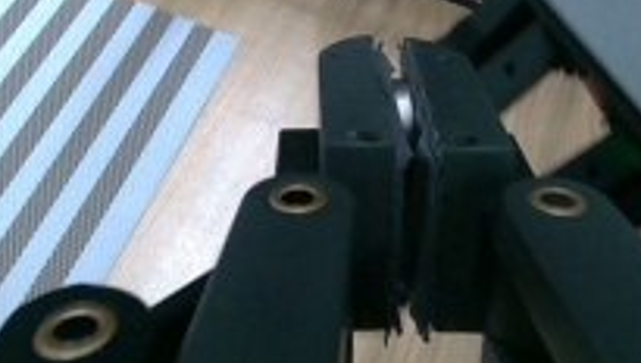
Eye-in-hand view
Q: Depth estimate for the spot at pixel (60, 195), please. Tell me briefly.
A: 30.5 centimeters from the camera.
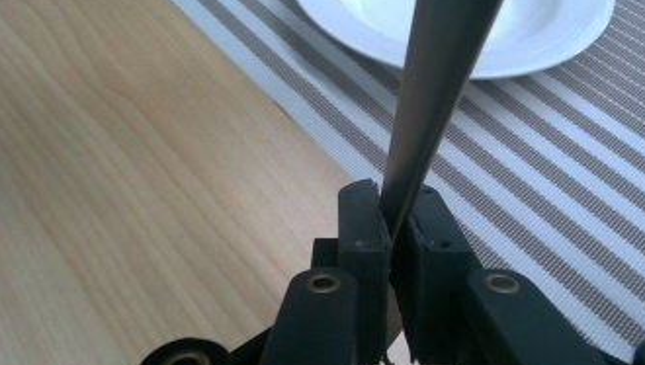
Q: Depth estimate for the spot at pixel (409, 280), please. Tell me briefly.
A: 8.1 centimeters from the camera.
